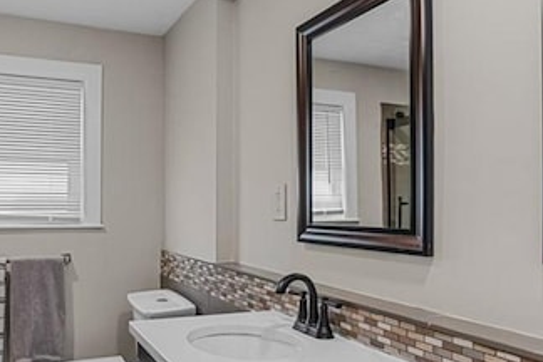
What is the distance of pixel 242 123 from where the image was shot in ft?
7.78

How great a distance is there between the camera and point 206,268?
2.54 m

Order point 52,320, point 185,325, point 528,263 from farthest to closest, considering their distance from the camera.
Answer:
point 52,320 > point 185,325 > point 528,263

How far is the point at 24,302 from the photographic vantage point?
8.96 ft

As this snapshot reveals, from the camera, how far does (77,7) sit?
278 centimetres

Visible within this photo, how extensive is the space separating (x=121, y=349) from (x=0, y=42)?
1823 millimetres

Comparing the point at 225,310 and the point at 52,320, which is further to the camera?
the point at 52,320

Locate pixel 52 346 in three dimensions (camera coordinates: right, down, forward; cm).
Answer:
(-117, 88, 276)

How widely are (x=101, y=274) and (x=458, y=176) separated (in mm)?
2290

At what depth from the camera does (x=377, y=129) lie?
1.59 metres

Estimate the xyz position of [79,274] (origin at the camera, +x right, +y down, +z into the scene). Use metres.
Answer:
(-1.09, 0.53, 2.96)

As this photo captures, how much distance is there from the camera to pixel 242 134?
93.4 inches

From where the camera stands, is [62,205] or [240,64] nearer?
[240,64]

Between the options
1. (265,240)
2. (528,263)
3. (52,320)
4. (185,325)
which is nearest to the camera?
(528,263)

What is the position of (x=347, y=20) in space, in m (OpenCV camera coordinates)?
(0.23, -0.48, 1.70)

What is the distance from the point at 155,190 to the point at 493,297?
233 cm

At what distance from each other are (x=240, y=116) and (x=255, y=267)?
2.18ft

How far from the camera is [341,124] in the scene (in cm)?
173

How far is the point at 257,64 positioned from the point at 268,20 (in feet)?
0.58

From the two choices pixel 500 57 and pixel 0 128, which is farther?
pixel 0 128

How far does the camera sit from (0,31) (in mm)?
2842

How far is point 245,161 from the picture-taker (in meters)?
2.34

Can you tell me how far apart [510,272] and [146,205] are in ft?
7.75
